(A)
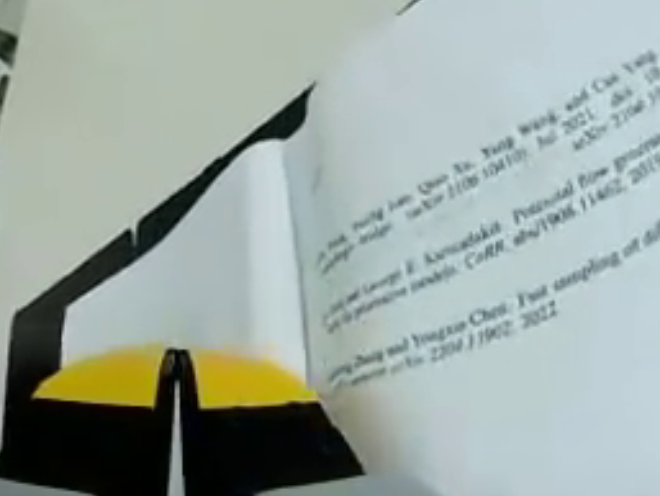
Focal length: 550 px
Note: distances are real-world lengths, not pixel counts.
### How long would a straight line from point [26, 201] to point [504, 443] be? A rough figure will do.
~40 centimetres

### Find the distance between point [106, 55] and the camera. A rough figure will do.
~32 centimetres

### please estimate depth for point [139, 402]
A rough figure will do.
~9 centimetres

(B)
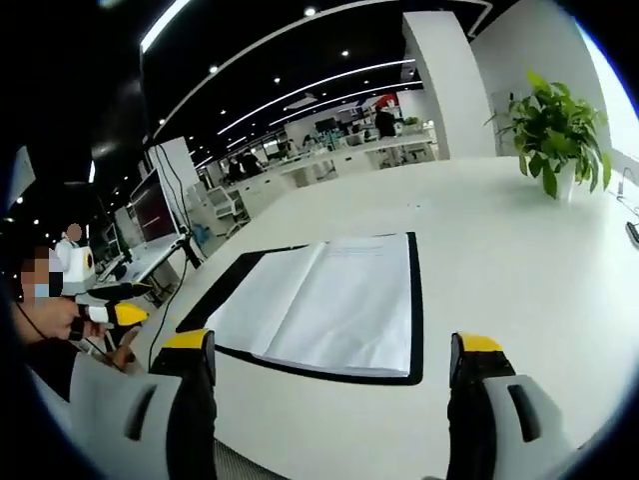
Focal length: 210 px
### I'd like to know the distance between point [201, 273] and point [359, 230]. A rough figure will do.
~51 centimetres

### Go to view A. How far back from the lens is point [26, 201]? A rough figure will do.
~38 centimetres

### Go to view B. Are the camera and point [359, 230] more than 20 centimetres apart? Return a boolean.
true

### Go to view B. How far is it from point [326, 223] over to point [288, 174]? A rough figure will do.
~247 centimetres

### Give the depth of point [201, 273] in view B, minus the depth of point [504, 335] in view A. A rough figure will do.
50 centimetres

